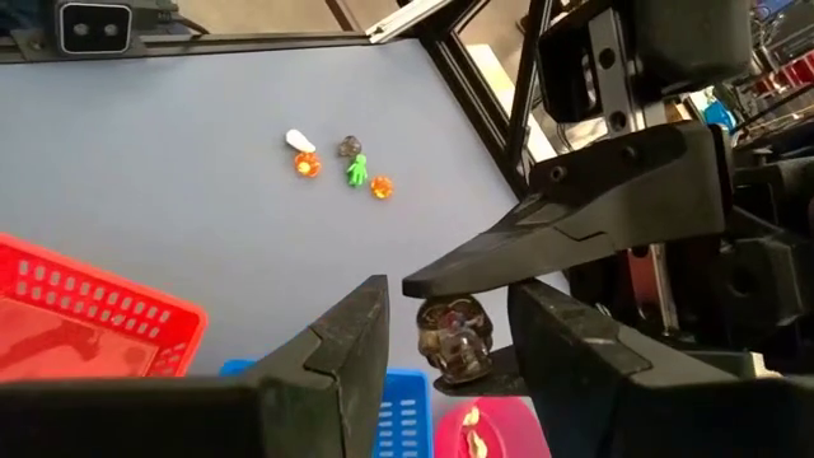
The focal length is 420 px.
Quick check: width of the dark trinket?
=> Probably around 0.018 m.
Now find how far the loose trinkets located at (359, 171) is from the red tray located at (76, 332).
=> Looks like 0.261 m.
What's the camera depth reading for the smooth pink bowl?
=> Its depth is about 0.399 m.
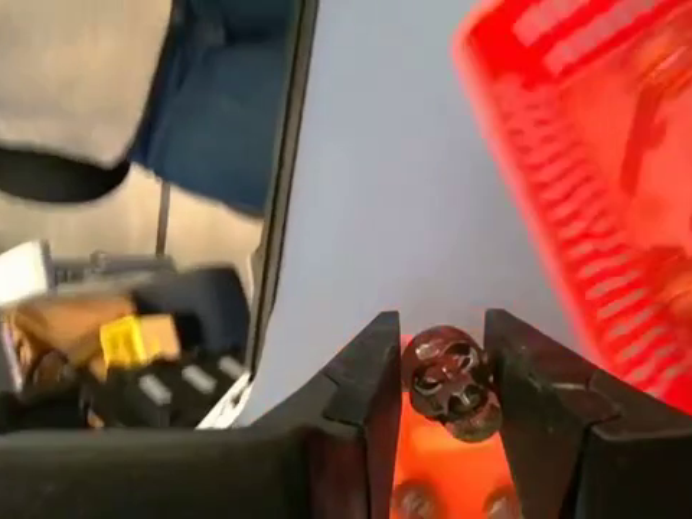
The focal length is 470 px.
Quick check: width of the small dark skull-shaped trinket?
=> Probably around 0.017 m.
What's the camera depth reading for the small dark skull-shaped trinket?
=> Its depth is about 0.091 m.
